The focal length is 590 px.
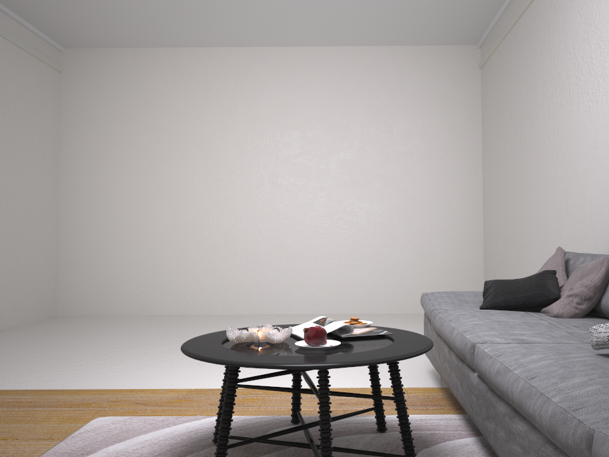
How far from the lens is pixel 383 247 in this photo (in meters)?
6.99

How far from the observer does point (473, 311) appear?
9.85 feet

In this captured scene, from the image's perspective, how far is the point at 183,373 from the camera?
385cm

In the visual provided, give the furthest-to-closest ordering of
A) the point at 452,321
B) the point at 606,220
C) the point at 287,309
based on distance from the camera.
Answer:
the point at 287,309 > the point at 606,220 > the point at 452,321

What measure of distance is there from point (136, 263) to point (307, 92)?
2.90m

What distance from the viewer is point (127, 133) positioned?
7243mm

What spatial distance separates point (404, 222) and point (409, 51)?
2061mm

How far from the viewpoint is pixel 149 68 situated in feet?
23.8

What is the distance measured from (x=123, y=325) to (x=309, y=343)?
459cm

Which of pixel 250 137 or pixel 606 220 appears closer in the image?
pixel 606 220

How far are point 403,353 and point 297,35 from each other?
18.0 feet

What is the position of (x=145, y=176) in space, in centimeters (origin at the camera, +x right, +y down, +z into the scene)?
(-190, -62, 721)

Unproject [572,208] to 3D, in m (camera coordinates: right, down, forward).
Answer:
(1.93, -0.14, 4.15)

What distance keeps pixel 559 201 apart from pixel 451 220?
254 cm

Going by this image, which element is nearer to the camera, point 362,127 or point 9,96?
point 9,96

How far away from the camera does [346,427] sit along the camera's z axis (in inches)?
101

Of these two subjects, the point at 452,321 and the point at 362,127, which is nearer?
the point at 452,321

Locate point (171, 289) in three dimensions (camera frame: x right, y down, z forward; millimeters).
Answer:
(-1580, 721, 7151)

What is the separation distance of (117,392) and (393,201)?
4.39 metres

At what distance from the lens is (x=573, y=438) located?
48.0 inches

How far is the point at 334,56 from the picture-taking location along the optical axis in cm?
710

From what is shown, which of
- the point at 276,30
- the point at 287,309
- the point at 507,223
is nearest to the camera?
the point at 507,223

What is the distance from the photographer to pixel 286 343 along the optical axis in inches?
87.9
